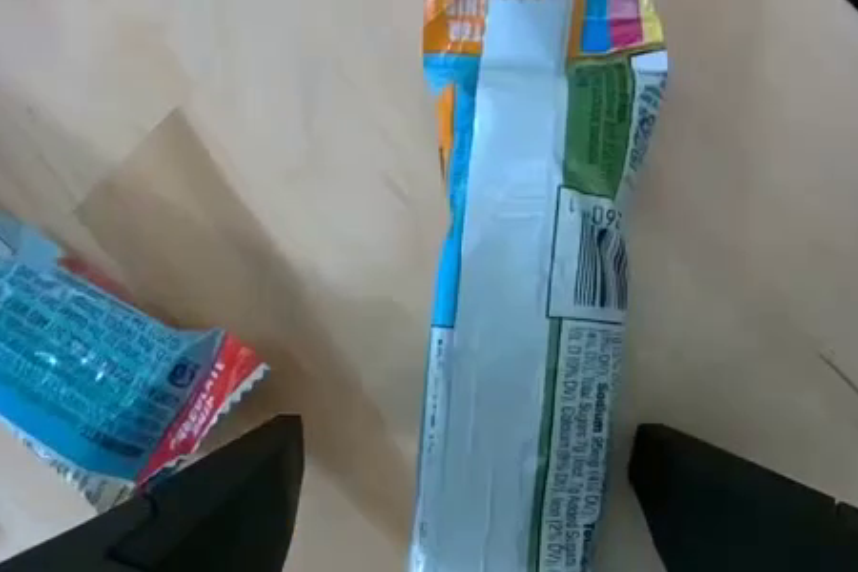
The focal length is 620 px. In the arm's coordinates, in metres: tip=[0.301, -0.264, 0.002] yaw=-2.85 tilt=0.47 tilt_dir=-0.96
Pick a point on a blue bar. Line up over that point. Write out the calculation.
Blue bar: at (16, 349)
Where the gripper would land: (484, 451)
Gap right in the image ≈ -0.084 m
Gap up in the image ≈ 0.019 m
Image right, in the arm's axes = (cos(yaw), sin(yaw)) = (cos(-2.85), sin(-2.85)) = (-0.958, -0.287)
Image up, in the arm's axes = (-sin(yaw), cos(yaw)) = (0.287, -0.958)
Move = gap right · image right + gap up · image up = -0.084 · (-0.958, -0.287) + 0.019 · (0.287, -0.958) = (0.086, 0.006) m
New position = tip + move = (0.301, -0.264) + (0.086, 0.006) = (0.387, -0.258) m
Length of the move = √(0.086² + 0.006²) = 0.086 m
Lined up to begin with (within 0.02 m)? 0.086 ≥ 0.02, so no
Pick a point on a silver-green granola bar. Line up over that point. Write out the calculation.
Silver-green granola bar: at (521, 399)
Where the gripper would land: (484, 451)
Gap right in the image ≈ 0.007 m
Gap up in the image ≈ 0.009 m
Image right, in the arm's axes = (cos(yaw), sin(yaw)) = (cos(-2.85), sin(-2.85)) = (-0.958, -0.287)
Image up, in the arm's axes = (-sin(yaw), cos(yaw)) = (0.287, -0.958)
Move = gap right · image right + gap up · image up = 0.007 · (-0.958, -0.287) + 0.009 · (0.287, -0.958) = (-0.004, -0.011) m
New position = tip + move = (0.301, -0.264) + (-0.004, -0.011) = (0.297, -0.275) m
Length of the move = √((-0.004)² + (-0.011)²) = 0.012 m
Lined up to begin with (within 0.02 m)? 0.012 < 0.02, so yes
